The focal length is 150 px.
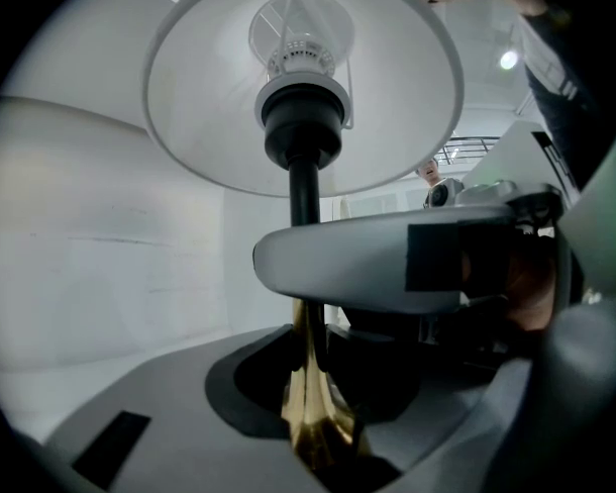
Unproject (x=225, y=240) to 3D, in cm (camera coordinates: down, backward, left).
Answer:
(-1.4, -34.1, 19.9)

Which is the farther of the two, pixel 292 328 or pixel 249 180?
pixel 249 180

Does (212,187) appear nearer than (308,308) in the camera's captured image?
No

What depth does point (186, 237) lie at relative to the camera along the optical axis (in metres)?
0.27

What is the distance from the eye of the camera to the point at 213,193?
0.33m

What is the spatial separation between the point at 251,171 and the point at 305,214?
8.9cm

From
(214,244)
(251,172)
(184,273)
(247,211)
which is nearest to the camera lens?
(251,172)

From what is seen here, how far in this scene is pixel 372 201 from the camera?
152.32 inches

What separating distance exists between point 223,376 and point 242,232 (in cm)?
37.5

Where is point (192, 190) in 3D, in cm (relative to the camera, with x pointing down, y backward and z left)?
(-12.6, -27.9, 25.7)

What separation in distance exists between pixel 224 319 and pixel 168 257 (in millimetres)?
190

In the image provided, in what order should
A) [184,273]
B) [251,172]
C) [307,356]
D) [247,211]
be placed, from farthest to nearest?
1. [247,211]
2. [184,273]
3. [251,172]
4. [307,356]

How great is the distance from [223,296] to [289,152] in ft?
1.15

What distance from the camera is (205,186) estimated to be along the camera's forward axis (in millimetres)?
307

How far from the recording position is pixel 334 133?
3.26 inches

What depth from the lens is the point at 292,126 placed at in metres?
0.08

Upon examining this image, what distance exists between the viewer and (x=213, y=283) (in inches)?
12.09

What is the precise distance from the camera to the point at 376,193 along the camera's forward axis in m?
3.52

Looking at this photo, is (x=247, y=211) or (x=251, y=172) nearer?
(x=251, y=172)

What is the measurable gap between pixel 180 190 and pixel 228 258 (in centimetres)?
18.8

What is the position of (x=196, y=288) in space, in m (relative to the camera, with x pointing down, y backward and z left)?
(0.088, -0.271, 0.234)

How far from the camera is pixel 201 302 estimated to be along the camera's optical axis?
275 millimetres

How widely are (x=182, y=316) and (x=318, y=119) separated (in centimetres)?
36.9
